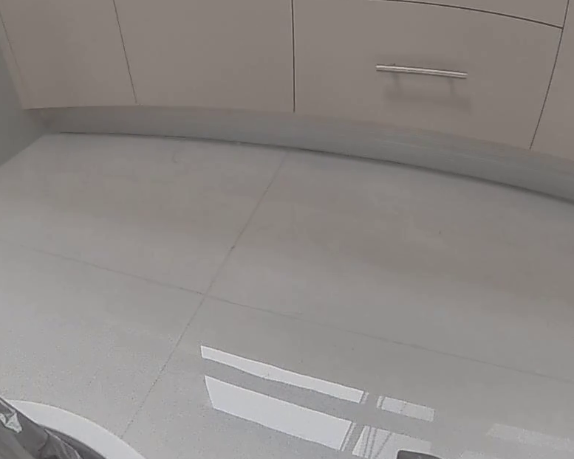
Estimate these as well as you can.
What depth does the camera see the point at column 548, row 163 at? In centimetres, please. About 69.7 cm.
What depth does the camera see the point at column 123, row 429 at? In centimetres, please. About 36.2 cm.
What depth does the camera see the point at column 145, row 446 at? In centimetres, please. About 35.1 cm.
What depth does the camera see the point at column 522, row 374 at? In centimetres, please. About 43.7 cm.
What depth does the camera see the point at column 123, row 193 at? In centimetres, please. About 74.2 cm.
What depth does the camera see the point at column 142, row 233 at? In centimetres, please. About 64.0 cm.
